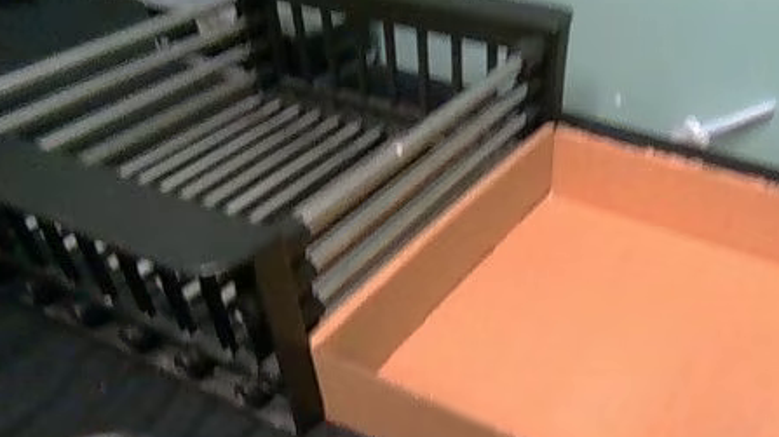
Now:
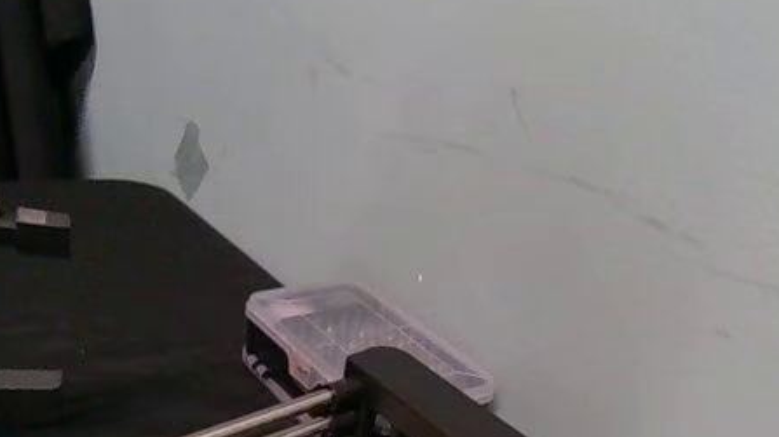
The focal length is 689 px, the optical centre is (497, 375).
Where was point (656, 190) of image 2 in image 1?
out of view
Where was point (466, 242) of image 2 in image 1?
out of view
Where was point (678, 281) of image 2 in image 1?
out of view
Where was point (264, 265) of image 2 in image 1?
out of view
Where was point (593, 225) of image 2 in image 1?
out of view
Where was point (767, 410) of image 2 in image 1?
out of view
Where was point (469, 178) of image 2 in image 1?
out of view
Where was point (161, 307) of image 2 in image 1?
[67, 41]
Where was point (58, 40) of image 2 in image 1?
out of view
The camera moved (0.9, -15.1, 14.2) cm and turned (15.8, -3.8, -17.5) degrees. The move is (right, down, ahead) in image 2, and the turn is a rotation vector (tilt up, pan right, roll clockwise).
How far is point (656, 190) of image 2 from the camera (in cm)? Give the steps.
In image 1: out of view, so can't triangulate
Depth by eye ≈ 32.8 cm
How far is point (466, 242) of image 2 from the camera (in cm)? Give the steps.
In image 1: out of view, so can't triangulate
Depth by eye ≈ 43.0 cm
